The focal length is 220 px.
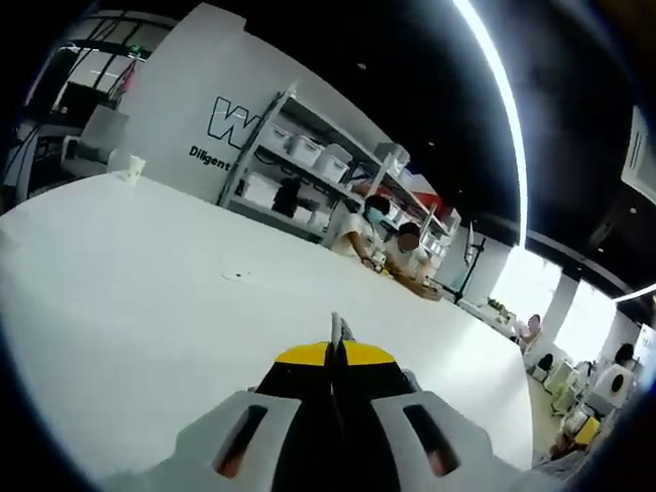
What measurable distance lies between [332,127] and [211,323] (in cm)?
230.0

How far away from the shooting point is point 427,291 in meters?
1.202

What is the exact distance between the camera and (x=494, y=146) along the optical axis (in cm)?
206.0

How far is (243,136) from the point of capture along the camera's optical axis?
2113mm

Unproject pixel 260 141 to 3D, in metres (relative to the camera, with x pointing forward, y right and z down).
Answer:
(1.700, -0.630, -0.916)

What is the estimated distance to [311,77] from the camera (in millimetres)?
2198

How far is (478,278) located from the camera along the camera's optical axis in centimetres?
481.6

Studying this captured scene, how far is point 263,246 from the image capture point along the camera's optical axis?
62.9 cm

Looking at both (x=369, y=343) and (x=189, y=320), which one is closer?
(x=189, y=320)

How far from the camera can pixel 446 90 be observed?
168.8 centimetres

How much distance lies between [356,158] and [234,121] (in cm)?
166.9

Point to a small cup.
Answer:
[131, 166]

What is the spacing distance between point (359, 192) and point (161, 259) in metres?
2.939

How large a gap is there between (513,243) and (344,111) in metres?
5.202

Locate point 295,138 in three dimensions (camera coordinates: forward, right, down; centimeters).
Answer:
(197.7, -36.2, -106.7)

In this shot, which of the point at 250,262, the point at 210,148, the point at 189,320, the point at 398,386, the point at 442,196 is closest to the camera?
the point at 398,386

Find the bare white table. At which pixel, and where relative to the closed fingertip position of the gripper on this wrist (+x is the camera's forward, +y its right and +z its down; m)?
(154,308), offset (0.044, -0.189, 0.018)

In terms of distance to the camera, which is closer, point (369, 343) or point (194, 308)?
point (194, 308)

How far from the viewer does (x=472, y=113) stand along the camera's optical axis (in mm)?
1788
